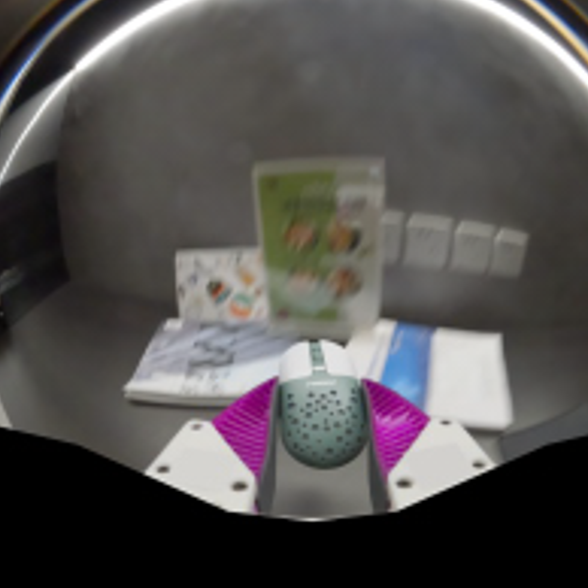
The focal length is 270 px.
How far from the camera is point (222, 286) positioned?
55.1cm

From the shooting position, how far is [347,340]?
19.85 inches

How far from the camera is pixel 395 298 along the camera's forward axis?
0.526m

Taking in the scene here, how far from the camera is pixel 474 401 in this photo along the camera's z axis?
0.995 feet

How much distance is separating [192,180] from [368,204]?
14.88 inches

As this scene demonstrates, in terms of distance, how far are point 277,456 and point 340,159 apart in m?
0.488

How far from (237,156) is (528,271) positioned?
694mm

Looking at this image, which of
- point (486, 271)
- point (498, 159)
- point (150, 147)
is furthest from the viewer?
point (150, 147)

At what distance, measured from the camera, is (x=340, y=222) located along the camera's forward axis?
0.414 metres

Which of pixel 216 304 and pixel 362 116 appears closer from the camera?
pixel 362 116

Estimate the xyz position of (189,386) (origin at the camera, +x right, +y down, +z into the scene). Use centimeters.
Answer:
(-16.4, 14.4, 37.3)

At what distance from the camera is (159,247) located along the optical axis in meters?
0.598

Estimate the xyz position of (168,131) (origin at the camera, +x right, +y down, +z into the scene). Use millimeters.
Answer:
(-299, -365, 473)

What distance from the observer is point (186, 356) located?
1.444ft

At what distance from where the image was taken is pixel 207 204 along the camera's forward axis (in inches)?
20.84

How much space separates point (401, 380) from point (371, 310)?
0.478ft

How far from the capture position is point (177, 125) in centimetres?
46.4

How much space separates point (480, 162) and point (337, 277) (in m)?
0.371

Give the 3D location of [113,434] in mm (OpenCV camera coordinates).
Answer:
(-269, 209, 272)

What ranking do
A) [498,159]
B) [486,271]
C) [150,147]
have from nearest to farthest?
[498,159], [486,271], [150,147]

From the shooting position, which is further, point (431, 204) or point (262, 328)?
point (262, 328)

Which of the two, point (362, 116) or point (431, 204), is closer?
point (362, 116)

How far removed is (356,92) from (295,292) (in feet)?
1.313
